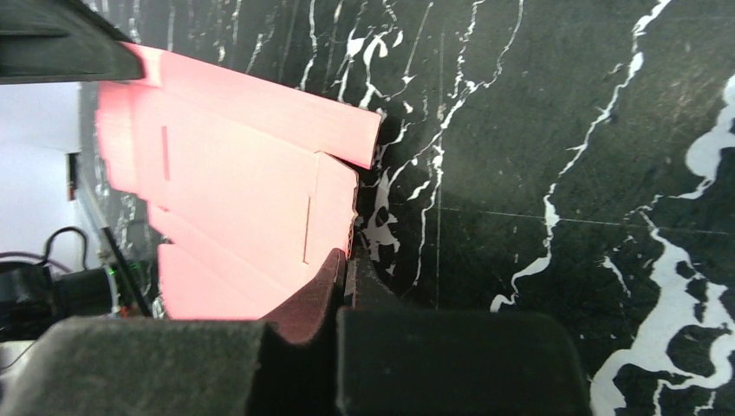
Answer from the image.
> In this photo, does the surface at column 56, row 172 lie less than 99 cm from the point the shot was taken from?
Yes
> Please determine how far apart the card at column 234, row 199 and the surface at column 571, row 189 are. (in centimetres) Tell me briefly.
Best guess: 15.3 cm.
